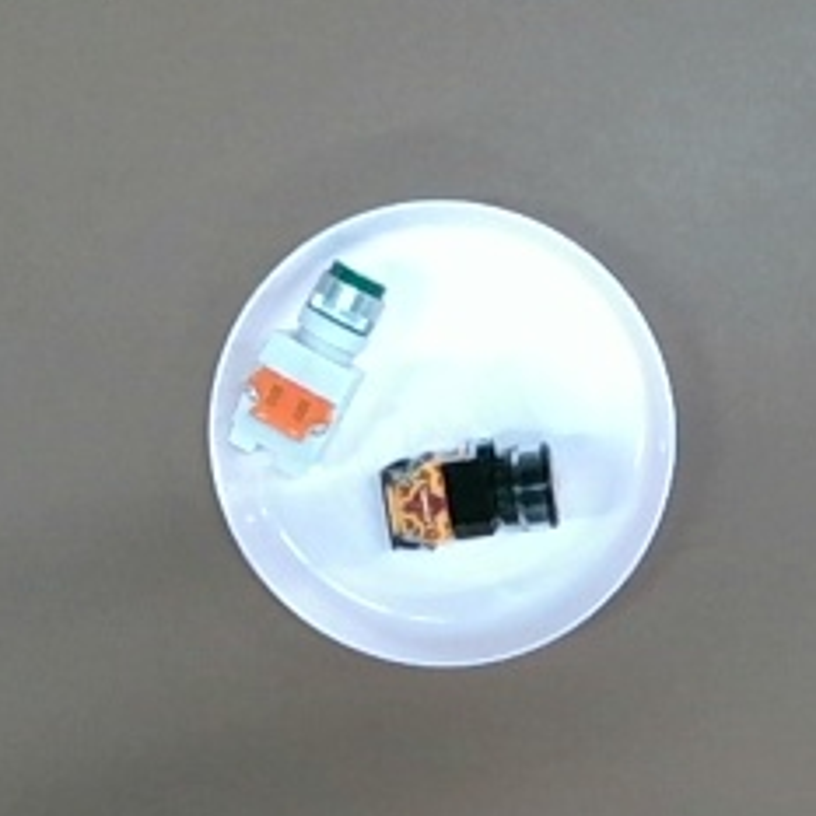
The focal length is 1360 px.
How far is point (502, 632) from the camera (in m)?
0.56
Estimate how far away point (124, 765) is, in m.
0.58
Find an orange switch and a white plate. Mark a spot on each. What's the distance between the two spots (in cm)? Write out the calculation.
Orange switch: pixel (464, 502), depth ~ 52.8 cm
White plate: pixel (593, 330), depth ~ 53.5 cm
Difference across the image ~ 8.5 cm
Depth difference = 53.5 - 52.8 = 0.7 cm
Straight-line distance = sqrt(difference across the image**2 + depth difference**2) = sqrt(8.5**2 + 0.7**2) = 8.5 cm
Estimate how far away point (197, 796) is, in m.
0.58
